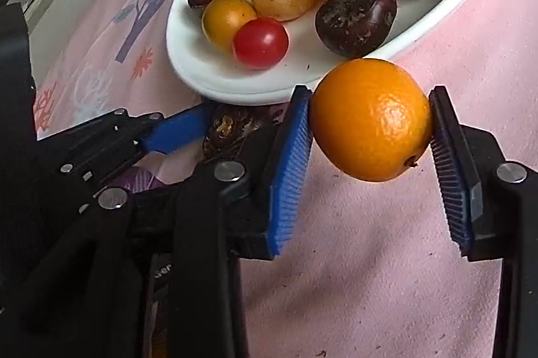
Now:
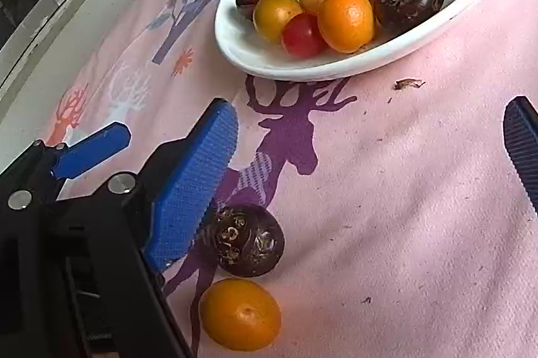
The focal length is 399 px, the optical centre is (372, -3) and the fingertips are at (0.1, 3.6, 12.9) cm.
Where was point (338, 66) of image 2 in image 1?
[286, 87]
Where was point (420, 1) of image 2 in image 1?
[370, 18]
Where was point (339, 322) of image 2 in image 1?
out of view
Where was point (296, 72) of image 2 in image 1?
[240, 93]
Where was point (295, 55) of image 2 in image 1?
[248, 66]
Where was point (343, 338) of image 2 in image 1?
out of view
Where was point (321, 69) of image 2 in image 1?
[267, 90]
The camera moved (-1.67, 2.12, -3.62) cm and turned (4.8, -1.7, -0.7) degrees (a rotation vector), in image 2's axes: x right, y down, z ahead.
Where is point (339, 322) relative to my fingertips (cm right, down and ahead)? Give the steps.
Same point in image 1: out of view, so can't triangulate
Estimated depth: about 12.8 cm
Right of the camera: about -1.4 cm
Down from the camera: about 13.9 cm
From the fingertips = (right, down, depth) - fingertips = (-1.4, 13.9, 12.8) - (0.1, 3.6, 12.9) = (-1.5, 10.3, -0.1) cm
Would closing now pinch that exact spot? no
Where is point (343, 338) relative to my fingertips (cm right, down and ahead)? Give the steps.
Same point in image 1: out of view, so can't triangulate
Estimated depth: about 12.1 cm
Right of the camera: about -1.2 cm
Down from the camera: about 14.3 cm
From the fingertips = (right, down, depth) - fingertips = (-1.2, 14.3, 12.1) - (0.1, 3.6, 12.9) = (-1.3, 10.7, -0.8) cm
Would closing now pinch that exact spot? no
